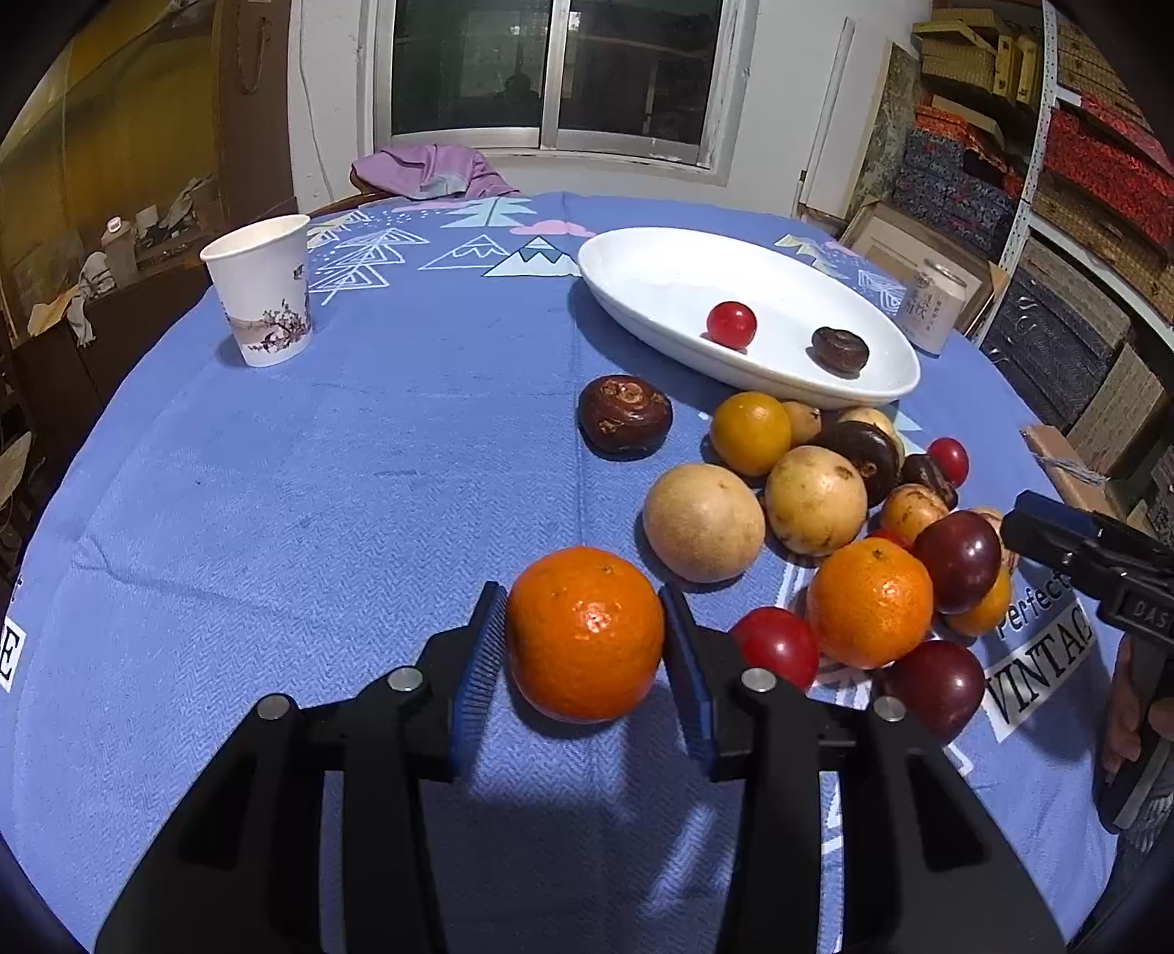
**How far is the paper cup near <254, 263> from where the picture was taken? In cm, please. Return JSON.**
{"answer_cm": 18.0}

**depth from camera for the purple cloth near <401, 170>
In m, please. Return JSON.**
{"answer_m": 0.845}

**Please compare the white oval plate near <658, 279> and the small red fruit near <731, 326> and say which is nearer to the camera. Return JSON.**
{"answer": "small red fruit"}

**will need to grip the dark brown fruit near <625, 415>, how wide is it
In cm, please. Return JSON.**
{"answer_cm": 4.2}

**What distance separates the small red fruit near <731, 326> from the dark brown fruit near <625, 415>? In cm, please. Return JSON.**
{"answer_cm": 10.7}

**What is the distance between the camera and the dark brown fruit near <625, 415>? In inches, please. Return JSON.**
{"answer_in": 7.5}

